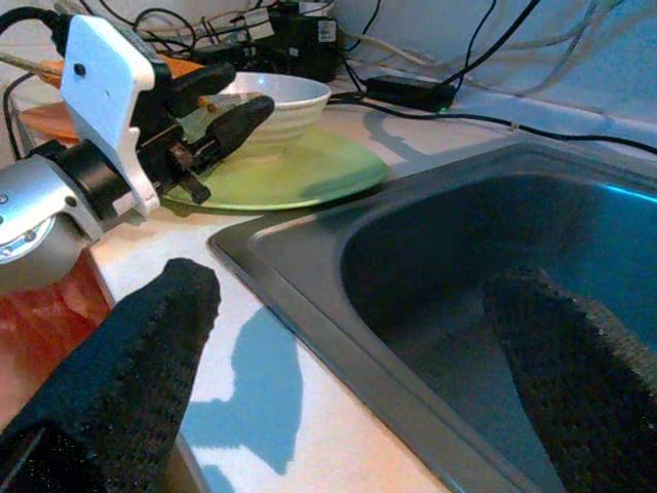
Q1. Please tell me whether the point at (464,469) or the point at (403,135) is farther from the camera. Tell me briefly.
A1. I think the point at (403,135).

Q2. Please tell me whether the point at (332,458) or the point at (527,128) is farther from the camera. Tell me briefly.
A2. I think the point at (527,128).

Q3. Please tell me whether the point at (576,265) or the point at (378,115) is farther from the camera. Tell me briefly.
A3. I think the point at (378,115).

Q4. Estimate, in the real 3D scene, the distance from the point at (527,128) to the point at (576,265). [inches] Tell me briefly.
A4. roughly 7.5 inches

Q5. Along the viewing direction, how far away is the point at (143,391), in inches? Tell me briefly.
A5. About 2.6 inches from the camera.

